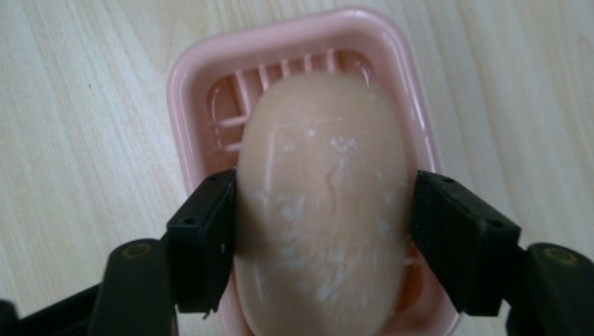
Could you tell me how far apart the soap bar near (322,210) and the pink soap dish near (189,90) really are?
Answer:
0.062 meters
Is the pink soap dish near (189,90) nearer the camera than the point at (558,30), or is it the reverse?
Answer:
The pink soap dish near (189,90)
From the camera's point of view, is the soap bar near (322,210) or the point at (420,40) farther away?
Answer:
The point at (420,40)
